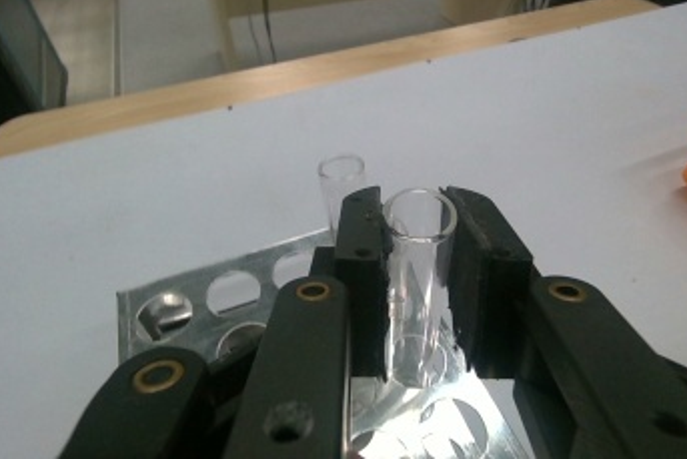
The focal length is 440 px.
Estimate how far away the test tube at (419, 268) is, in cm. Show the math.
True size ≈ 5.1 cm
Opposite edges: (419, 189), (419, 387)
Apparent size = 387 - 189 = 198 px
Depth = focal length * true size / apparent size = 440 * 5.1 / 198 = 11.3 cm
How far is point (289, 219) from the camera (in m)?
0.281
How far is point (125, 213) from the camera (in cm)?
28.5
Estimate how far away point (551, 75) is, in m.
0.417
